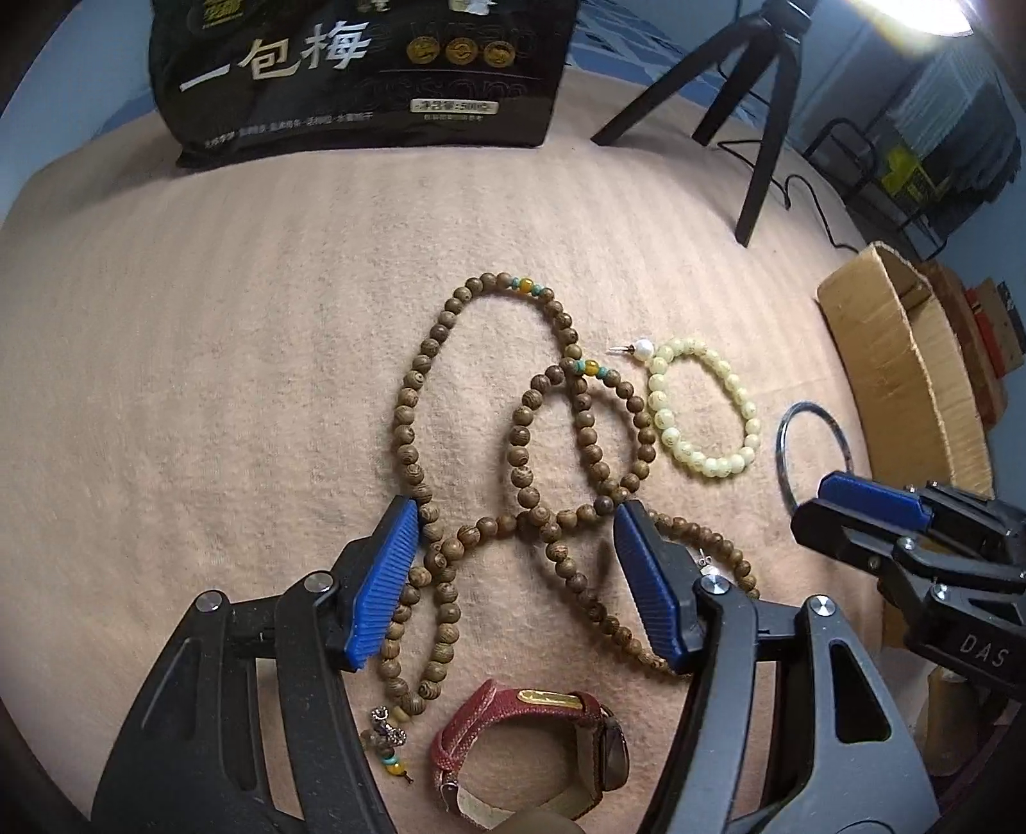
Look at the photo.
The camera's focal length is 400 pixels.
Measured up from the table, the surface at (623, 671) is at 0.00 metres.
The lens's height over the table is 0.13 metres.
